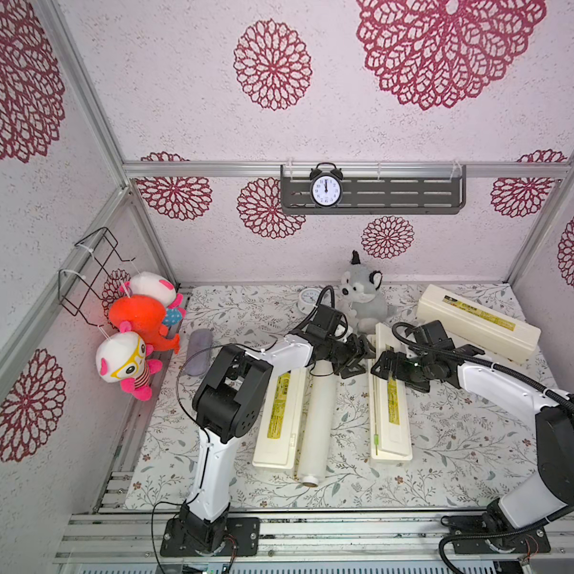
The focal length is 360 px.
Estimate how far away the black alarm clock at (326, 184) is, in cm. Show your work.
Actual size ~ 12.0 cm
Opposite edges: (326, 161), (326, 206)
Size in the image = 206 - 161 = 45 px
Distance = focal length * actual size / size in the image = 360 * 12.0 / 45 = 96.0 cm
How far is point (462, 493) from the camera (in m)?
0.818
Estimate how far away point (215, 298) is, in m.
1.210
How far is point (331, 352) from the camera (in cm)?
85.4
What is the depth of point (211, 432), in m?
0.577
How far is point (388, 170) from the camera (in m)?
0.942
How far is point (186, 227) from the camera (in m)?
1.104
